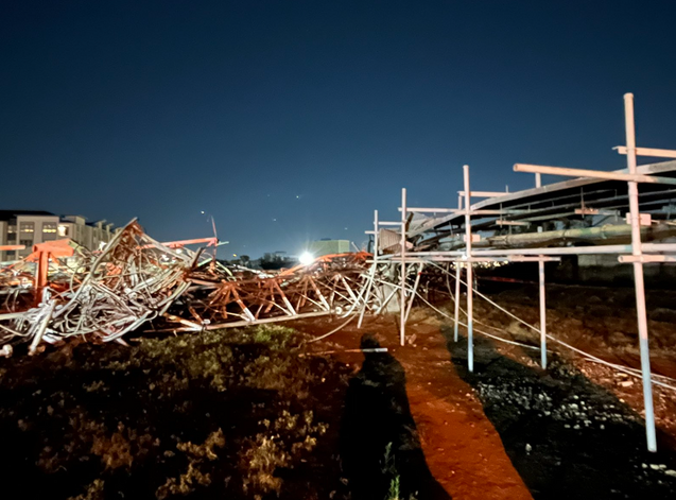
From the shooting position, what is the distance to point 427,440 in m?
5.79

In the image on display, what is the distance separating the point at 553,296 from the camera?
47.6ft

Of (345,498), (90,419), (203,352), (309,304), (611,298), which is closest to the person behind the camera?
(345,498)

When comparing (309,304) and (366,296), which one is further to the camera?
(309,304)

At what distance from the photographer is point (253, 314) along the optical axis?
15.1 m

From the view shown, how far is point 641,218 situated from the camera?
4.87 m

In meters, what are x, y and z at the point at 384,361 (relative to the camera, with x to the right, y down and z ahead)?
(1.30, 2.99, 9.87)

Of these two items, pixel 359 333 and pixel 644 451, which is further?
pixel 359 333

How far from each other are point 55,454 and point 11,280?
15.6 metres

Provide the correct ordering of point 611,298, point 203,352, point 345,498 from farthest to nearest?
1. point 611,298
2. point 203,352
3. point 345,498

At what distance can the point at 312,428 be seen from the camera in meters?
6.08

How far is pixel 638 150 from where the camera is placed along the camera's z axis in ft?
14.7

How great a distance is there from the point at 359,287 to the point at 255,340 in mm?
6258

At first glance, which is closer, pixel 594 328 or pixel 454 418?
pixel 454 418

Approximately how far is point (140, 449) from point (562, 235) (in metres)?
9.19

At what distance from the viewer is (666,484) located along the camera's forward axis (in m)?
4.24

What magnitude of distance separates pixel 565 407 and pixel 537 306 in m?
8.48

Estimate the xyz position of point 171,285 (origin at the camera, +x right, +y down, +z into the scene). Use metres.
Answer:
(-5.63, 1.18, 13.01)

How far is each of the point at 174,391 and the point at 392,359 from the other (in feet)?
17.4

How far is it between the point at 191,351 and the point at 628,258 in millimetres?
10110

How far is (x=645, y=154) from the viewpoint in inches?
177

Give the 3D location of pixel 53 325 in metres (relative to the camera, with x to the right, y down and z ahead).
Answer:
(-7.89, 2.09, 10.95)

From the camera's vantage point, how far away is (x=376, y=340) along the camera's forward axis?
12.2 m
